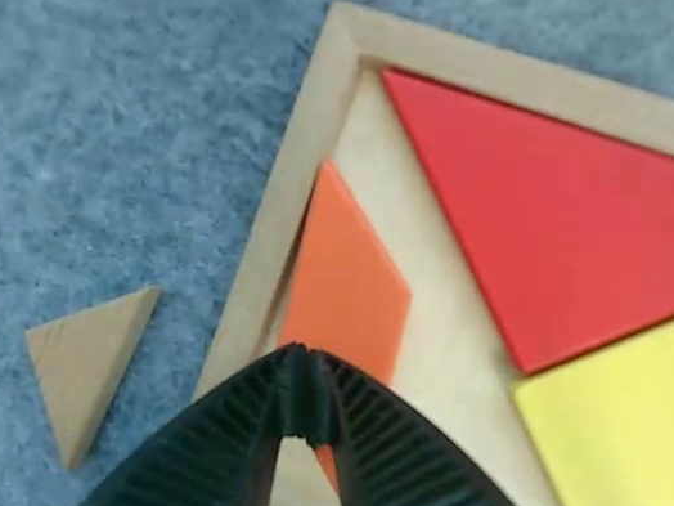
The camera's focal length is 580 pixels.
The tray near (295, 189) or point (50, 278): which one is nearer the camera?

tray near (295, 189)

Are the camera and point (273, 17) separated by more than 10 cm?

yep

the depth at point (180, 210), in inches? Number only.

5.5

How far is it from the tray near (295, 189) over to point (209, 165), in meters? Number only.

0.026

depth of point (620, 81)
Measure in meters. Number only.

0.120

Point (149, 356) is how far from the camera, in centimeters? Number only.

14.0

